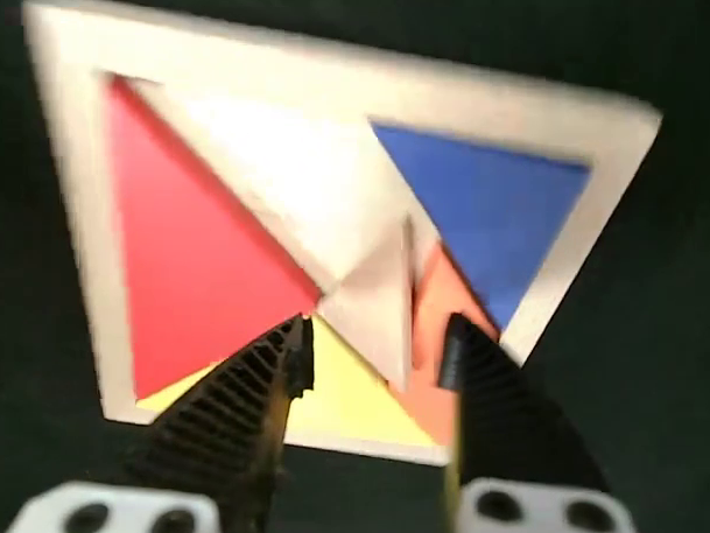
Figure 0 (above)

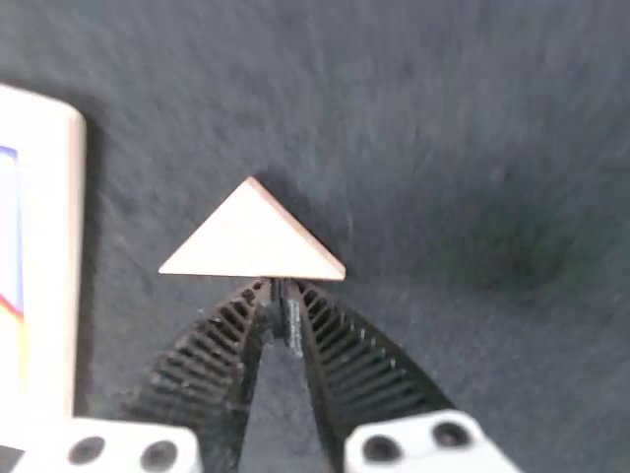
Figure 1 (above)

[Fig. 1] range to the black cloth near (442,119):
10.2 centimetres
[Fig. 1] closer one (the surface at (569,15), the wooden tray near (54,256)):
The surface at (569,15)
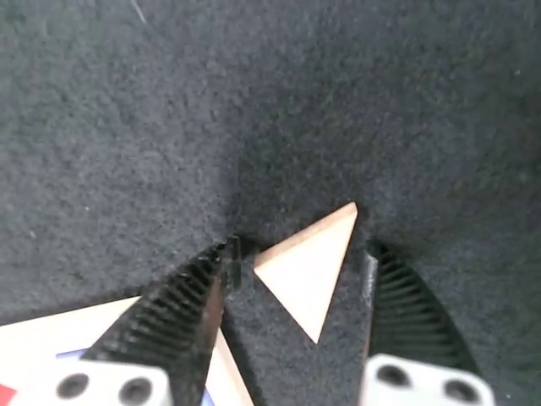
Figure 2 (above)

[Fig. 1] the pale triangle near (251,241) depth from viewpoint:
11.4 centimetres
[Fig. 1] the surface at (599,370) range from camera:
13.4 centimetres
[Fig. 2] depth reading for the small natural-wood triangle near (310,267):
11.5 centimetres
